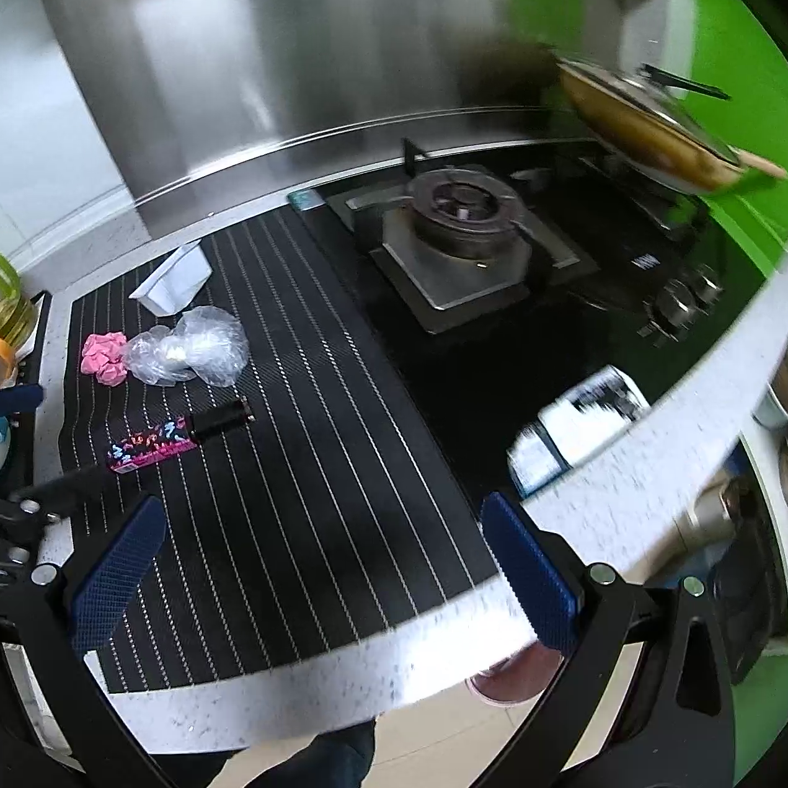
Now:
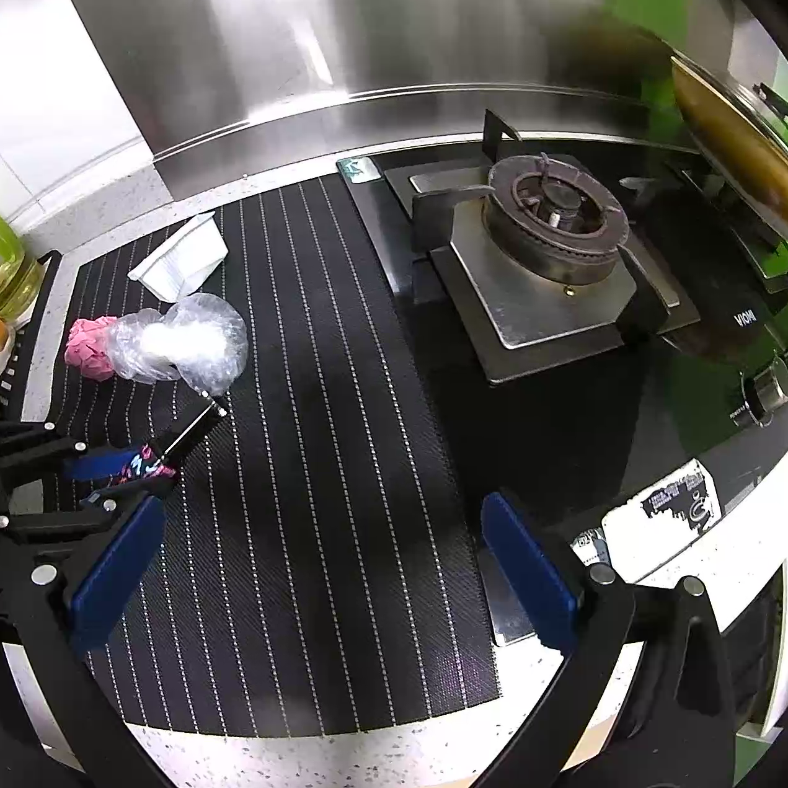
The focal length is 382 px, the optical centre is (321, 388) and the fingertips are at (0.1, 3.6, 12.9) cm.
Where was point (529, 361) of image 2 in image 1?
[457, 316]
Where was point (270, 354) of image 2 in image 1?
[259, 346]
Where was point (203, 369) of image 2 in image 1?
[215, 366]
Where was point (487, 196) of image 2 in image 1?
[407, 204]
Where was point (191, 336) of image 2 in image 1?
[201, 342]
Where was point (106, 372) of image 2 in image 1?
[119, 376]
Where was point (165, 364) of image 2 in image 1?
[182, 367]
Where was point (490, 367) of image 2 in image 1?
[427, 325]
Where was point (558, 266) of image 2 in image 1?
[469, 246]
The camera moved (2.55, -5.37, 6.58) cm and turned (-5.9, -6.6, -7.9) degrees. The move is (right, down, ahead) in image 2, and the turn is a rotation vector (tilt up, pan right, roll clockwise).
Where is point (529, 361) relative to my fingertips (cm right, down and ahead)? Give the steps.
Match in image 1: (457, 316)
Lens distortion: noticeable, but triangulation still works here
With the camera's turn undone = (457, 316) rotated by (5.9, 6.6, 7.9) degrees = (525, 294)
Parallax in y = 294 − 361 = -67 px
Pixels from centre = 294 − 388 = -94 px
Depth = (focal length × move down − pixels from centre × move ahead) / parallax = (382 × (-5.37) − (-94) × 6.58) / (-67) = (-2051.34 − (-618.52)) / (-67) = -1432.82 / (-67) = 21.4 cm
Right of the camera ≈ 13.1 cm
Down from the camera ≈ -1.7 cm
Offset = (right, down, depth) − fingertips = (13.1, -1.7, 21.4) − (0.1, 3.6, 12.9) = (13.0, -5.3, 8.5) cm
Between the fingers? no
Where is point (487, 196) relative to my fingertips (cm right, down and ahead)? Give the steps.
Match in image 1: (407, 204)
Lens distortion: too large to triangulate
Depth ≈ 23.3 cm
Right of the camera ≈ 12.1 cm
Down from the camera ≈ -14.0 cm
Offset = (right, down, depth) − fingertips = (12.1, -14.0, 23.3) − (0.1, 3.6, 12.9) = (12.0, -17.6, 10.4) cm
Between the fingers? no
